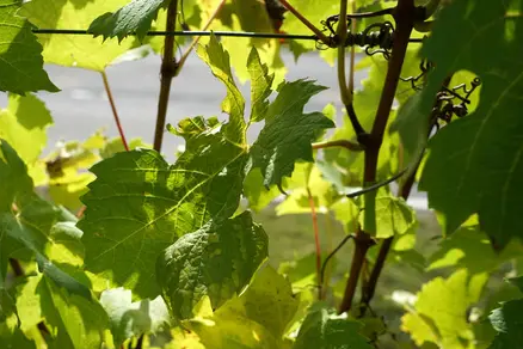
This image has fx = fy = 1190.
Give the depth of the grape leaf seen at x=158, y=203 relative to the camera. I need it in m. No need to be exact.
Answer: around 0.81 m
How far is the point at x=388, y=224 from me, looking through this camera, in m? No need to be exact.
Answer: around 0.92 m
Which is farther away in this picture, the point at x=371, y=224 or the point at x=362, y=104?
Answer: the point at x=362, y=104
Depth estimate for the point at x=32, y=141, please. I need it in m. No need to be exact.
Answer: around 1.07 m
